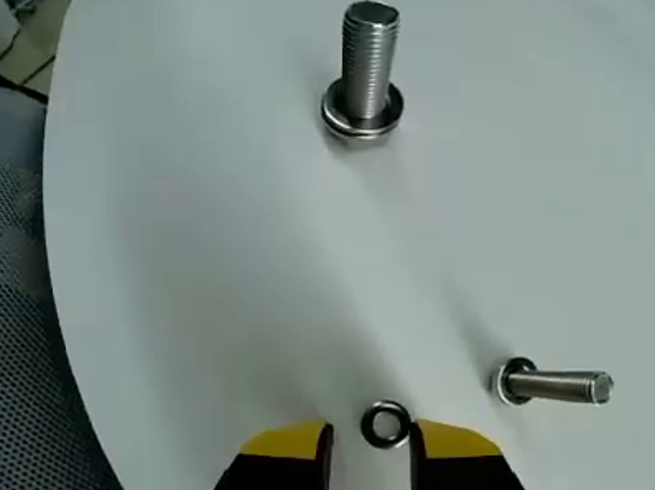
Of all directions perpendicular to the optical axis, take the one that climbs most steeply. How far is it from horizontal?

19°

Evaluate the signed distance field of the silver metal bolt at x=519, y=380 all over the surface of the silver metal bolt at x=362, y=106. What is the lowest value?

10.5 cm

